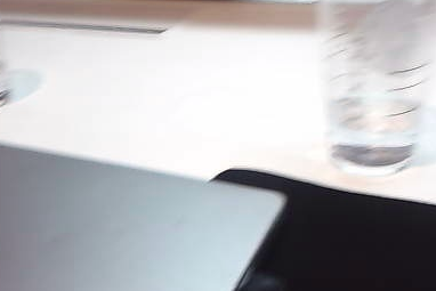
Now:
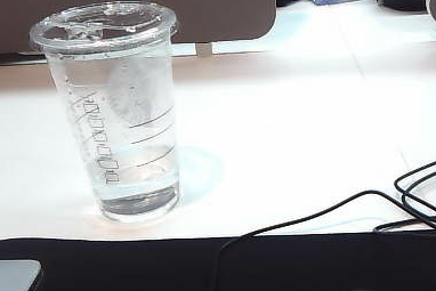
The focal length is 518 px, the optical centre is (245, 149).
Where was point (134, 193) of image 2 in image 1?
[370, 143]
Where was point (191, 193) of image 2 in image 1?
[426, 155]
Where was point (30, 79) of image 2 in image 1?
[251, 16]
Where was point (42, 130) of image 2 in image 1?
[265, 68]
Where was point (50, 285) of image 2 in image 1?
[286, 222]
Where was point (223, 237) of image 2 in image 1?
out of view
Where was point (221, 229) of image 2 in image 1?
out of view
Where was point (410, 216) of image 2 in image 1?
out of view
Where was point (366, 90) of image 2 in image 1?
out of view
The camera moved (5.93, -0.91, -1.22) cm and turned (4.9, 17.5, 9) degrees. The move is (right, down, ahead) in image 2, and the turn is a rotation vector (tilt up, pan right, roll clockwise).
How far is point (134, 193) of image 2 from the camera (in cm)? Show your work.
Match in image 1: (370, 143)
Lens distortion: small
Without the rotation = (370, 143) rotated by (-4.9, -17.5, -9) degrees = (211, 180)
Parallax in x = 211 - 134 = 77 px
Pixels from centre = 211 - 245 = -34 px
Depth = (focal length × move right - pixels from centre × move ahead) / parallax = (518 × 5.93 - (-34) × (-1.22)) / 77 = (3071.74 - 41.48) / 77 = 3030.26 / 77 = 39.4 cm
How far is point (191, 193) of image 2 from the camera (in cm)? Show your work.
Match in image 1: (426, 155)
Lens distortion: small
Without the rotation = (426, 155) rotated by (-4.9, -17.5, -9) degrees = (264, 183)
Parallax in x = 264 - 191 = 73 px
Pixels from centre = 264 - 245 = 19 px
Depth = (focal length × move right - pixels from centre × move ahead) / parallax = (518 × 5.93 - 19 × (-1.22)) / 73 = (3071.74 - (-23.18)) / 73 = 3094.92 / 73 = 42.4 cm
